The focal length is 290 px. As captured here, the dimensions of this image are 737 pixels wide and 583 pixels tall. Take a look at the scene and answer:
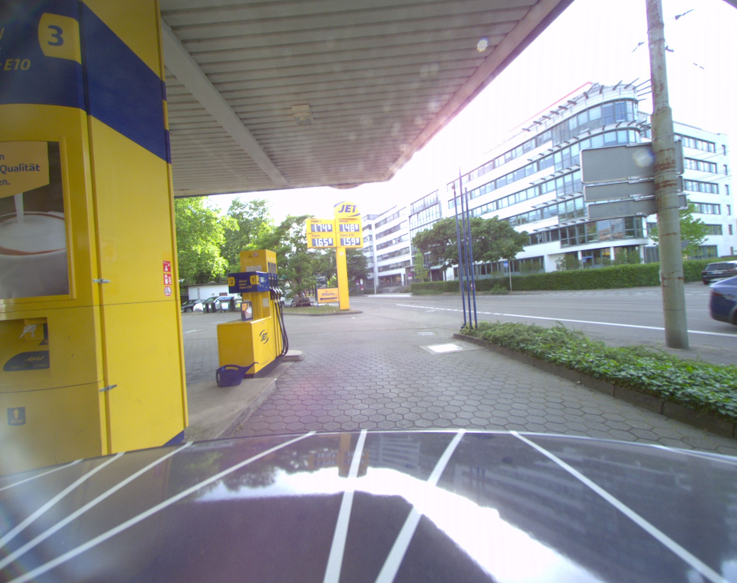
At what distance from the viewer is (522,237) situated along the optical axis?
99.4 ft

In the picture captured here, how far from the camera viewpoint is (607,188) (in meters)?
6.24

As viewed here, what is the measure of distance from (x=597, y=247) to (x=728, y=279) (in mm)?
29369

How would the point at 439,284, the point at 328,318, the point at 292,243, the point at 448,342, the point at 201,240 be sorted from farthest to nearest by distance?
the point at 439,284 → the point at 201,240 → the point at 292,243 → the point at 328,318 → the point at 448,342

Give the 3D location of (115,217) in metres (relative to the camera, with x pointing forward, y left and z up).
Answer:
(2.15, 1.90, 0.56)

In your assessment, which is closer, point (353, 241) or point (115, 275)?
point (115, 275)

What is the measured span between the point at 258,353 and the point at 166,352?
2396 millimetres

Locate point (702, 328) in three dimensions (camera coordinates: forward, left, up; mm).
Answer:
(8612, -9737, -1075)

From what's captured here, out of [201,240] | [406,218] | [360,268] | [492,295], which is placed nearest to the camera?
[492,295]

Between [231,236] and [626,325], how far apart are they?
7076 cm

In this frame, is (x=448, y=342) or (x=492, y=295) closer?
(x=448, y=342)

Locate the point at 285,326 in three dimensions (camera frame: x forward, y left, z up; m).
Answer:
(15.68, 4.45, -1.85)

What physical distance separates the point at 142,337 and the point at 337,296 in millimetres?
21366

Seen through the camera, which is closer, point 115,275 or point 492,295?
point 115,275

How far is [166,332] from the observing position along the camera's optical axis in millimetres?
2612

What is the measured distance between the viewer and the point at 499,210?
43.4m

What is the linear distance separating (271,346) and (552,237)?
40630 millimetres

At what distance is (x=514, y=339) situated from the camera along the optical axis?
6.27 metres

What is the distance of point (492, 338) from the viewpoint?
7125mm

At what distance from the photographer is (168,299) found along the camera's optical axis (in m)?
2.64

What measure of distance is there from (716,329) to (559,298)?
47.7ft

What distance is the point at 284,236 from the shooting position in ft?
91.6

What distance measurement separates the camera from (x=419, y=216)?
204ft
